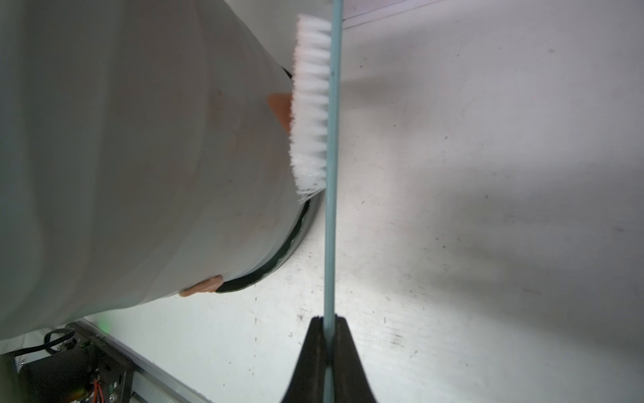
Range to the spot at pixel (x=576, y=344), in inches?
4.9 in
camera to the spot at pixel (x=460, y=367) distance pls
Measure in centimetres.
14.5 cm
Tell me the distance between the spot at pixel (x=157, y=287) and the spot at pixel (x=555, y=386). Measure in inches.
8.6 in
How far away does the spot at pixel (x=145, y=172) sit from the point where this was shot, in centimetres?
7.7 cm
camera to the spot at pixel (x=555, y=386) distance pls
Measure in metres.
0.126 m
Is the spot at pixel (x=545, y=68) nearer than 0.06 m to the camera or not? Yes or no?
no
